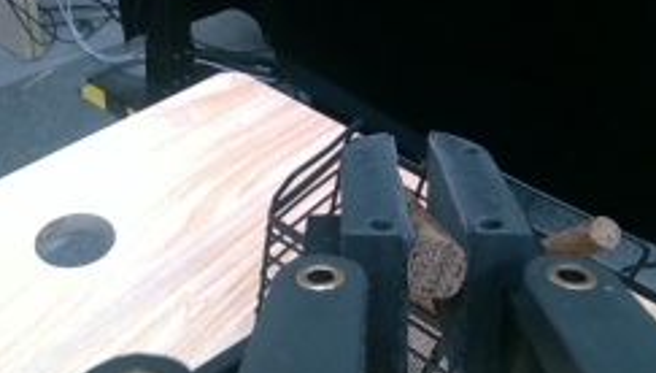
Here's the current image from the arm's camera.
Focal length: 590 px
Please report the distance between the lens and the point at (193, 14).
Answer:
152 centimetres
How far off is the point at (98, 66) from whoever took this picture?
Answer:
163 centimetres
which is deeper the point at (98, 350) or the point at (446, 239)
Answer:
The point at (98, 350)
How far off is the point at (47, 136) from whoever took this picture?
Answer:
138 centimetres
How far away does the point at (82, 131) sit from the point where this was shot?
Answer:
141 centimetres
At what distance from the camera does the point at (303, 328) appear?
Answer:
6 centimetres
